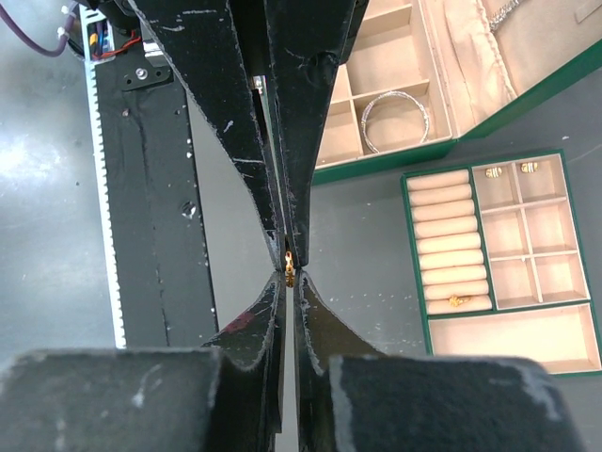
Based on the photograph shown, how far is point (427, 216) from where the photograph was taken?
1.234ft

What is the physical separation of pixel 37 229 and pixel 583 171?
2.083ft

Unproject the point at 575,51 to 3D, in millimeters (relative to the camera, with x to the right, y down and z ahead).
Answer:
(173, -112, 230)

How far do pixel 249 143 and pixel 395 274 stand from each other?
1.052ft

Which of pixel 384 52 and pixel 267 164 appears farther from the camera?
pixel 384 52

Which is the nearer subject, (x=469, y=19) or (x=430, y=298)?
(x=469, y=19)

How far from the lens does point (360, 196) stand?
0.408 meters

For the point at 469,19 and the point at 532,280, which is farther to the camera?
the point at 532,280

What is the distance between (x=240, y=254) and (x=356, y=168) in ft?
0.539

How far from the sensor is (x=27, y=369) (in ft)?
0.108

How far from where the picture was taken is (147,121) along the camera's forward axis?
0.452 metres

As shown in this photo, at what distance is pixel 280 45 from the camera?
0.085 m

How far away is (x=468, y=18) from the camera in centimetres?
31.2

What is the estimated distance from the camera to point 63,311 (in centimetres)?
45.2

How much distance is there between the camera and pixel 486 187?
382mm

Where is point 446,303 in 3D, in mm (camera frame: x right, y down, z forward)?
(145, 74, 367)

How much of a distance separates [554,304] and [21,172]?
63.7 cm

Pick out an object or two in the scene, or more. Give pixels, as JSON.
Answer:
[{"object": "silver bracelet", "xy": [395, 121]}, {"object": "tiny gold ring", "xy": [289, 273]}]
